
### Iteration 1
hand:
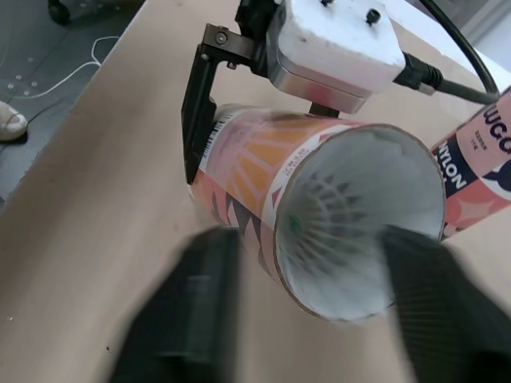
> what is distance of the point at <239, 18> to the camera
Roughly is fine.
Approximately 18 centimeters
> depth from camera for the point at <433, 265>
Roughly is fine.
Approximately 7 centimeters
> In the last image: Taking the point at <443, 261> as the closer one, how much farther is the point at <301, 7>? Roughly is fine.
Approximately 6 centimeters

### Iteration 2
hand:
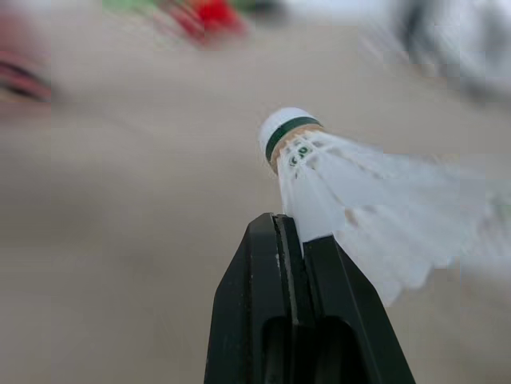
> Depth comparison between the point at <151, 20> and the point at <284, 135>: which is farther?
The point at <151, 20>
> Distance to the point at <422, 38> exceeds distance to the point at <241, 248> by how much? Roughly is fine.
Approximately 30 centimeters

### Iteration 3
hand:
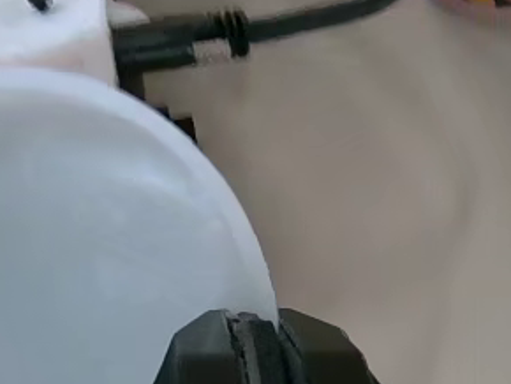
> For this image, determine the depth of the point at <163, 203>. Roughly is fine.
Approximately 10 centimeters
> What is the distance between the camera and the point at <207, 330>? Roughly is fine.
Approximately 9 centimeters
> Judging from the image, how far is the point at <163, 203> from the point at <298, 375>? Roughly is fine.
Approximately 4 centimeters
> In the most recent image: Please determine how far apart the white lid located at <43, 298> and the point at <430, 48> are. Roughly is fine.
Approximately 22 centimeters
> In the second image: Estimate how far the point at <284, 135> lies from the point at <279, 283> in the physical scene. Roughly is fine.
Approximately 6 centimeters
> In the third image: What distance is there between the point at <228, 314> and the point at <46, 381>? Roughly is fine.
Approximately 3 centimeters
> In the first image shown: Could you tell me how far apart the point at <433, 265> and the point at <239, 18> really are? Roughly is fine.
Approximately 15 centimeters
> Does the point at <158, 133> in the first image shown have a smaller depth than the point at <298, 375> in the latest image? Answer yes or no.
No
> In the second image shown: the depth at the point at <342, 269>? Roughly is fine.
Approximately 6 centimeters
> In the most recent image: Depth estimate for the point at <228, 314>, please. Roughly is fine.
Approximately 9 centimeters
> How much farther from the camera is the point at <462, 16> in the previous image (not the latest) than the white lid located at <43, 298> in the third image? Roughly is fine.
24 centimeters
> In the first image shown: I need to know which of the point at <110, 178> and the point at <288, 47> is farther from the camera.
The point at <110, 178>
